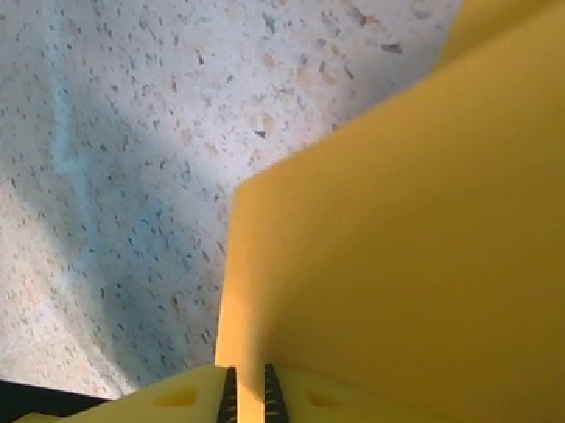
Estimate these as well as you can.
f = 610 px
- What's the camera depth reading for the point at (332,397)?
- 80 millimetres.
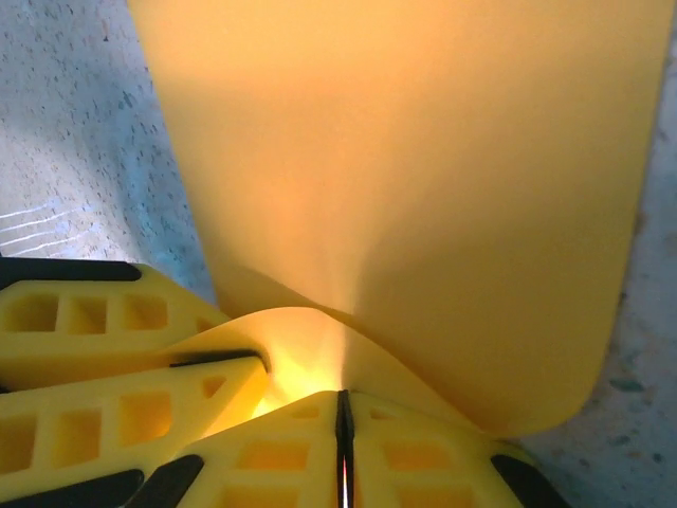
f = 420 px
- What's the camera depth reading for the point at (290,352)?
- 98 millimetres.
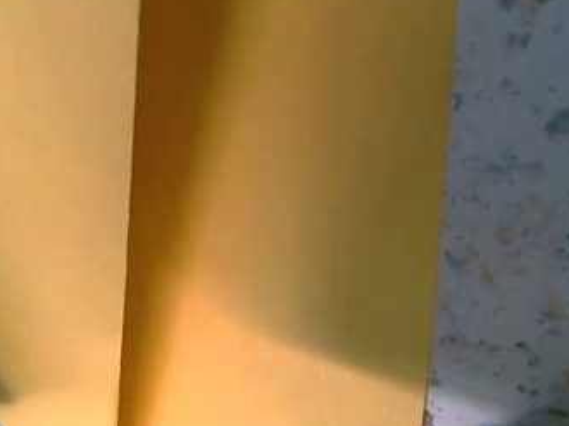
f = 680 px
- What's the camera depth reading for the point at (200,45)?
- 95 millimetres.
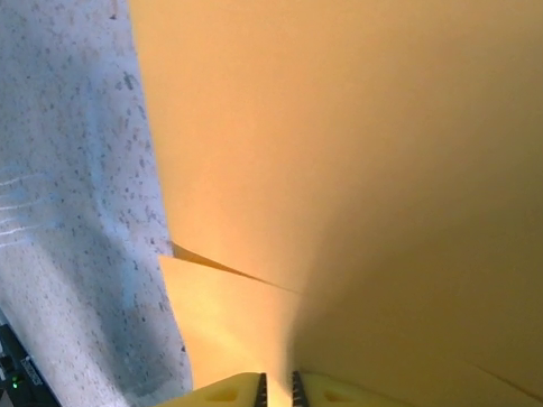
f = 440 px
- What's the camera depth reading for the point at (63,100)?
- 157 millimetres.
